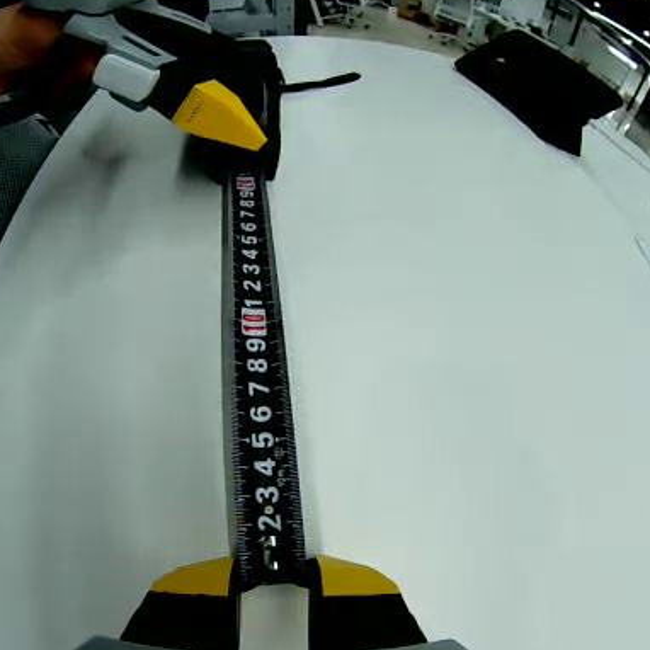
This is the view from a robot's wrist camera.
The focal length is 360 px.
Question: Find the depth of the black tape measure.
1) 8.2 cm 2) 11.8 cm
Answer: 2

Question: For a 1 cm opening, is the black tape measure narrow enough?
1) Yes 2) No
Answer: 2

